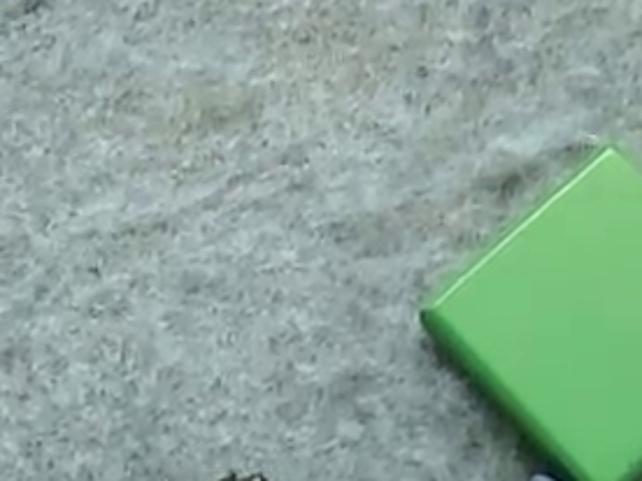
(1) The green square at pixel 612,317 — depth? In cm, please. No need to be exact. Use a full sentence.
Solution: Relative to the camera, the green square at pixel 612,317 sits at a depth of 14 cm.
(2) Please determine whether point 575,331 is closer to the camera than point 173,154.
Solution: yes
(3) How much distance lies between point 296,324 and point 91,410, point to point? In cm, please. No need to be exact. Use a full sentence.
Solution: As the crow flies, point 296,324 to point 91,410 is 3 cm.
(4) What's the camera's distance to point 91,410? In cm, please. No need to be exact. Use a full sentence.
Solution: The scene depth at point 91,410 is 15 cm.
